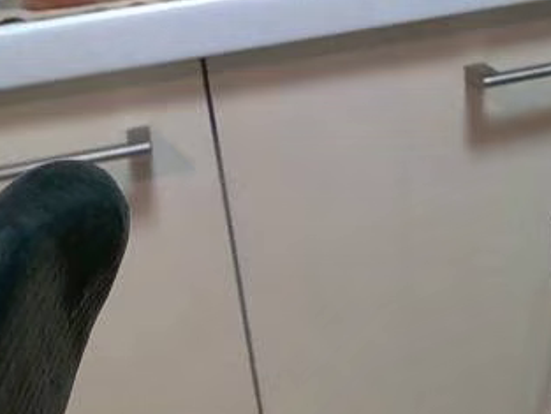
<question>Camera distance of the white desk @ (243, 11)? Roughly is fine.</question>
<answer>45 centimetres</answer>
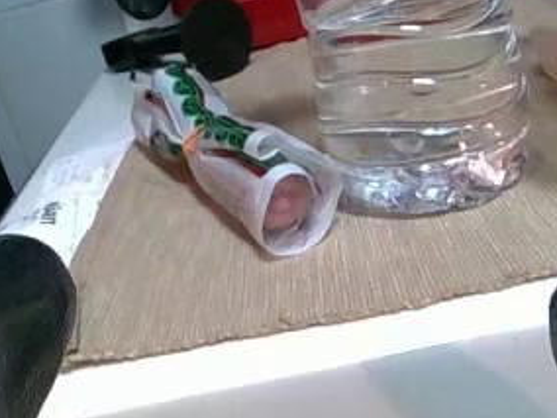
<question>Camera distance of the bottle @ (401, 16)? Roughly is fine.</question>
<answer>22 centimetres</answer>
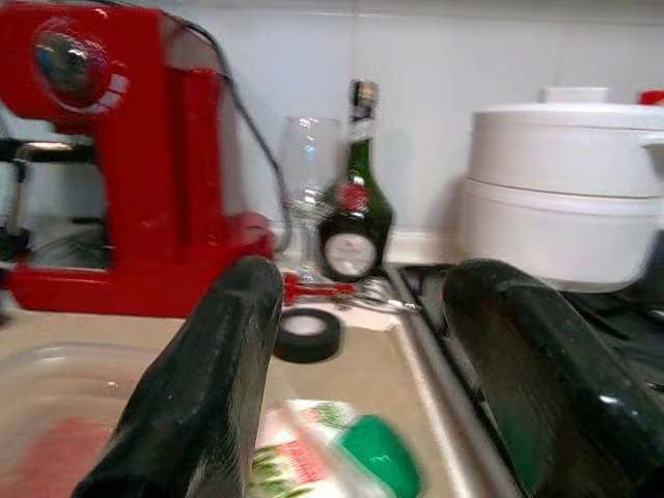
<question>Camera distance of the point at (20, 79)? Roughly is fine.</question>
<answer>36 centimetres</answer>
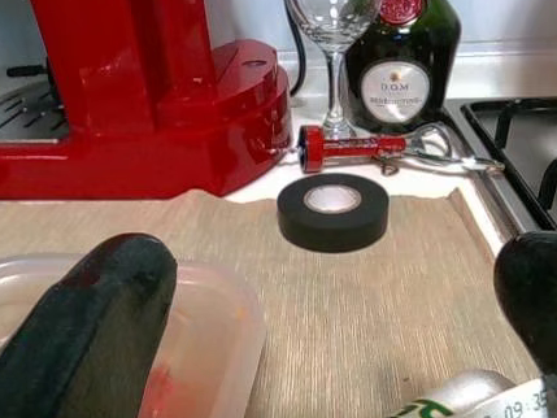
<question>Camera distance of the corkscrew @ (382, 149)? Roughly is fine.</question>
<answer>40 centimetres</answer>
